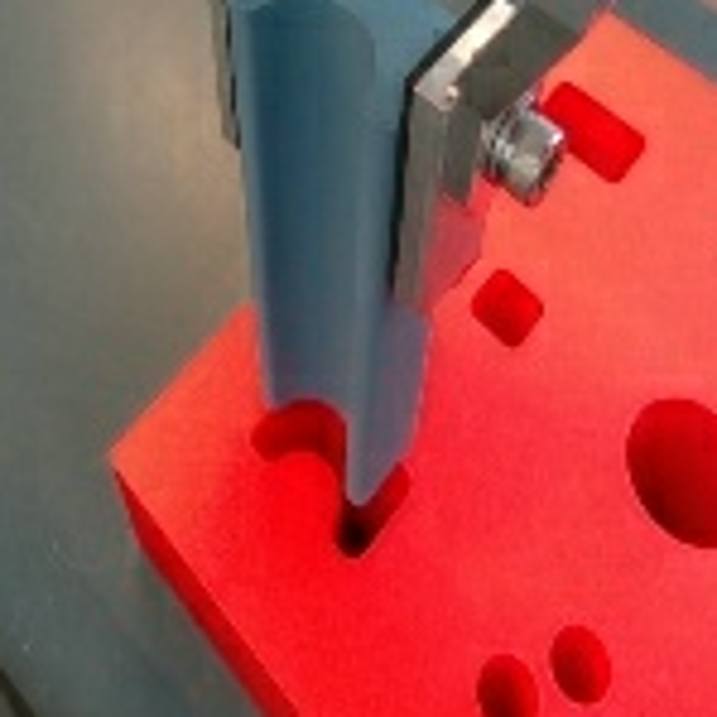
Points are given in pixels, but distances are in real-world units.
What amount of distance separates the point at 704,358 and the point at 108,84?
0.263m

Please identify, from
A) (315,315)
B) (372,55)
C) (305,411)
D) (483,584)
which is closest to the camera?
(372,55)

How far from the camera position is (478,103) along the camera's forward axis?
0.107 m

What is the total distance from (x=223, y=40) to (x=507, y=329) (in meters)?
0.147

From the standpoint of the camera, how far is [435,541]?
0.671 feet

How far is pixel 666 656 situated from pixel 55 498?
193 millimetres

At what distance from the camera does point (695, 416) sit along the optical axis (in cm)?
23.0

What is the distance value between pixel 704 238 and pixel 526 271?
0.062 meters

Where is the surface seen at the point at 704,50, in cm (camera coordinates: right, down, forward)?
(16.6, -11.2, 37.0)

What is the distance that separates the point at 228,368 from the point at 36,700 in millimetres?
99

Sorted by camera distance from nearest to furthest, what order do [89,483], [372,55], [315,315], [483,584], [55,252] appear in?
[372,55] < [315,315] < [483,584] < [89,483] < [55,252]

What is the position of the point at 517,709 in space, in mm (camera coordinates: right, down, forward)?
(41, 69, 201)

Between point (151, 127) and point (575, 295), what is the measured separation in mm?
194

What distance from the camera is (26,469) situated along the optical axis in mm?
258

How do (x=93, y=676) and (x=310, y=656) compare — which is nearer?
(x=310, y=656)

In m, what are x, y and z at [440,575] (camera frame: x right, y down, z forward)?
(0.021, 0.043, 0.201)

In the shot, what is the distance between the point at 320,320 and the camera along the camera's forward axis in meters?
0.181

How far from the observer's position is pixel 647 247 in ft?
0.825

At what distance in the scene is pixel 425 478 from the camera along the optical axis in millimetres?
212

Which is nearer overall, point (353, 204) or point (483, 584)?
point (353, 204)

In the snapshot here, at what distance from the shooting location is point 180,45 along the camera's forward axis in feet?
1.157

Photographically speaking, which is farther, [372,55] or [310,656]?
[310,656]

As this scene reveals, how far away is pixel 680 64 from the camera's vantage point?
0.289 m
